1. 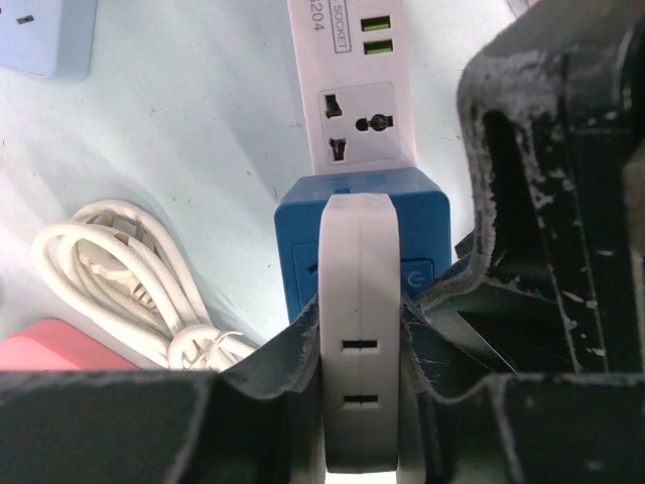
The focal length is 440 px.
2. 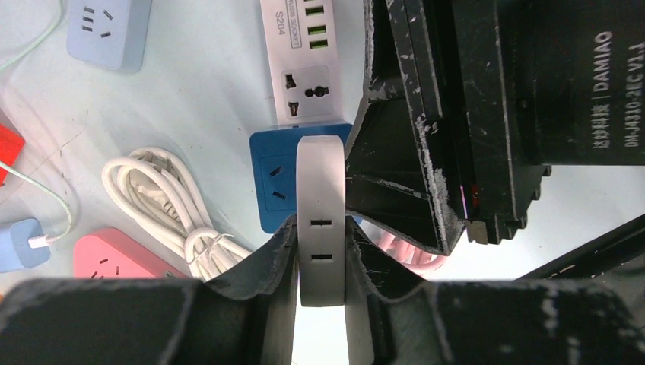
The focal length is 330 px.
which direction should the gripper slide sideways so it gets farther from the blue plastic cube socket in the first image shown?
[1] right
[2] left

2

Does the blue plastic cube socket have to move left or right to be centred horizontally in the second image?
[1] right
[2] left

1

